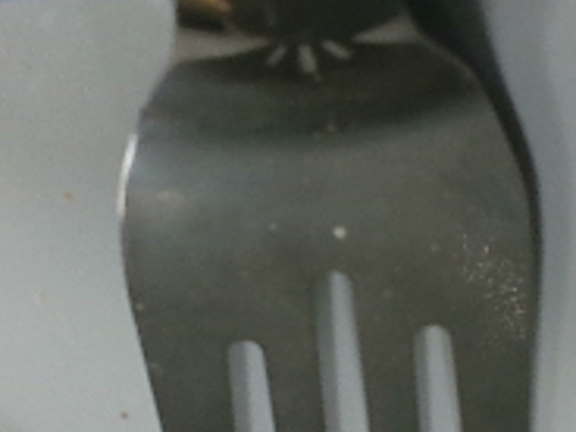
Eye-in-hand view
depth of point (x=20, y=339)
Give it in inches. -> 4.3 inches
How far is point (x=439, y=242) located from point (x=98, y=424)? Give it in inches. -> 1.9 inches
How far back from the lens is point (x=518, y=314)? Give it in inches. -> 3.9 inches
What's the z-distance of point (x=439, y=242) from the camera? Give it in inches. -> 3.8 inches
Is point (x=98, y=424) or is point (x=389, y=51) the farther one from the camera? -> Point (x=98, y=424)
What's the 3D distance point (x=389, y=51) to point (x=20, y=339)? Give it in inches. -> 2.1 inches
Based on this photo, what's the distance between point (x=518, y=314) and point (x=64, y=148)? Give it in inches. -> 2.0 inches
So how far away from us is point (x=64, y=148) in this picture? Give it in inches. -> 3.9 inches
